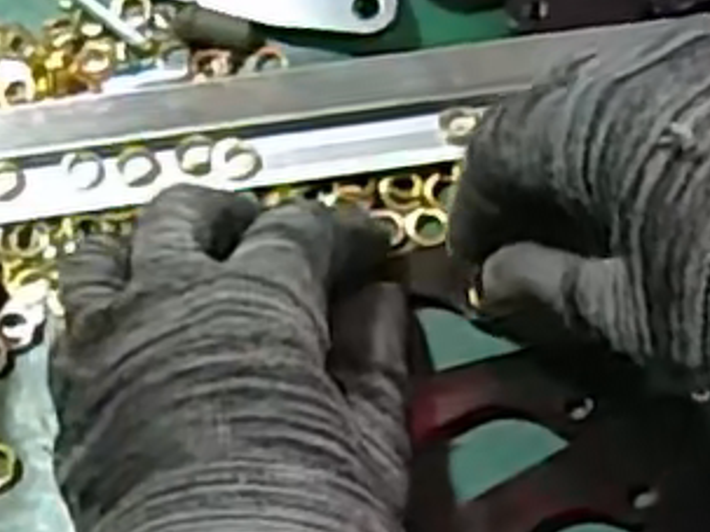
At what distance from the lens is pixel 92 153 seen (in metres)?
0.40

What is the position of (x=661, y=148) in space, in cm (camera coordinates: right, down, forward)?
(6.2, -2.4, 27.9)

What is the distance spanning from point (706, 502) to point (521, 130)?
4.40 inches

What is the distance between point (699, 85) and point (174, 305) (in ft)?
0.41

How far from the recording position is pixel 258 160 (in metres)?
0.40

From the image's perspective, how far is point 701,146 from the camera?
0.28m

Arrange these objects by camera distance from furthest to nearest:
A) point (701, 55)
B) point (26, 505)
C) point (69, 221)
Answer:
point (69, 221) → point (26, 505) → point (701, 55)

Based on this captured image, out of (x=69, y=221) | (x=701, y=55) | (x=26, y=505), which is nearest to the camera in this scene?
(x=701, y=55)

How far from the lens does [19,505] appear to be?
36.0cm

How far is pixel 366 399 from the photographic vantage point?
32.8 centimetres

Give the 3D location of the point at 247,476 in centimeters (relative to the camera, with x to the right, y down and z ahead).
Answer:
(-2.3, 4.5, 29.3)

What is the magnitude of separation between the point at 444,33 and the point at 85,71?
0.11 meters

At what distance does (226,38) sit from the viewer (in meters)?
0.42

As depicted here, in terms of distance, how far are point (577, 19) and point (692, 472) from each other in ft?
0.48

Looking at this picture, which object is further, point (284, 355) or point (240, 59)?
point (240, 59)

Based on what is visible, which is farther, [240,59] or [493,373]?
[240,59]

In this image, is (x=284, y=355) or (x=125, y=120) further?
(x=125, y=120)

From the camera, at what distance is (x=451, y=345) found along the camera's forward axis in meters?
0.38

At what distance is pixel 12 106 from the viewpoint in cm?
41.3

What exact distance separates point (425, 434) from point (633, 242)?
0.10m

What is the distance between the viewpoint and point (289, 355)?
11.92 inches

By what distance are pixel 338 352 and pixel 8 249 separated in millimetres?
111

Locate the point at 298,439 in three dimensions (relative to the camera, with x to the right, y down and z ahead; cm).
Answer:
(-1.2, 3.7, 29.8)
